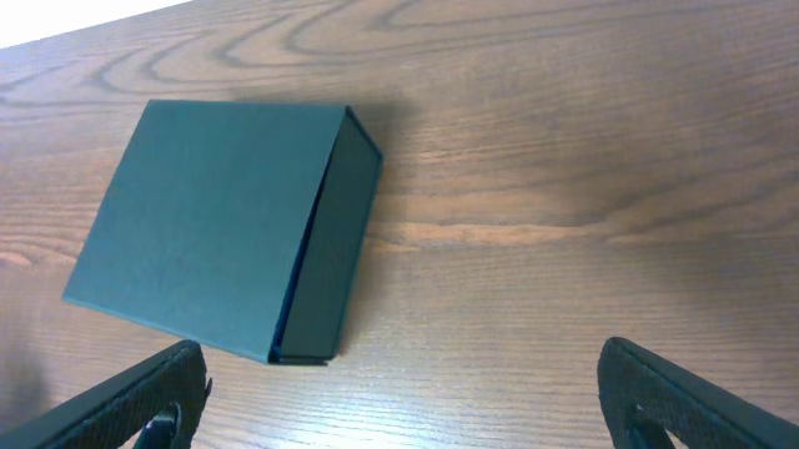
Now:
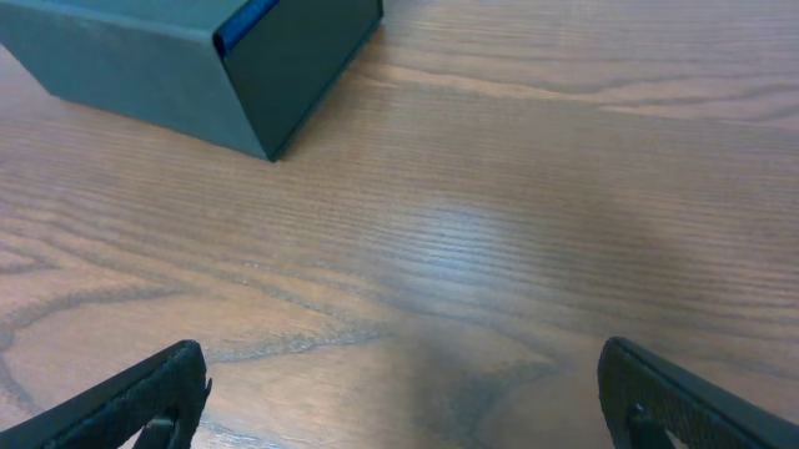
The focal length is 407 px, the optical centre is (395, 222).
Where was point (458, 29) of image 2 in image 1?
[457, 156]
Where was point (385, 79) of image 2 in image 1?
[402, 241]
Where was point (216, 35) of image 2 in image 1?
[270, 353]
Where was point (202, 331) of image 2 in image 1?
out of view
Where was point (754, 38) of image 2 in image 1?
[773, 100]
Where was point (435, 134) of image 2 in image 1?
[458, 303]
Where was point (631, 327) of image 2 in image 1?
out of view
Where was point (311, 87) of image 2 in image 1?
[343, 283]
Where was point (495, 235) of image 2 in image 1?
[527, 410]
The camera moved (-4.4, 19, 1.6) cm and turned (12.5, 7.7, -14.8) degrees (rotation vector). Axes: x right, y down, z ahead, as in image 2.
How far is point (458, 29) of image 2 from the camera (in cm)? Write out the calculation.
In image 1: (457, 156)
Lens distortion: small
Corrected for the turn = (457, 156) rotated by (-12.5, -7.7, 14.8) degrees = (405, 255)
Disparity in y = 255 - 29 = 226 px
Pixels from centre = 255 - 222 = 33 px
Depth = (focal length * move down - pixels from centre * move ahead) / disparity = (407 * 19 - 33 * 1.6) / 226 = (7733 - 52.8) / 226 = 7680.2 / 226 = 34.0 cm
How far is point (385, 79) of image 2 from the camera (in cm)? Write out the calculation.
In image 1: (402, 241)
Lens distortion: small
Corrected for the turn = (402, 241) rotated by (-12.5, -7.7, 14.8) degrees = (330, 326)
Disparity in y = 326 - 79 = 247 px
Pixels from centre = 326 - 222 = 104 px
Depth = (focal length * move down - pixels from centre * move ahead) / disparity = (407 * 19 - 104 * 1.6) / 247 = (7733 - 166.4) / 247 = 7566.6 / 247 = 30.6 cm
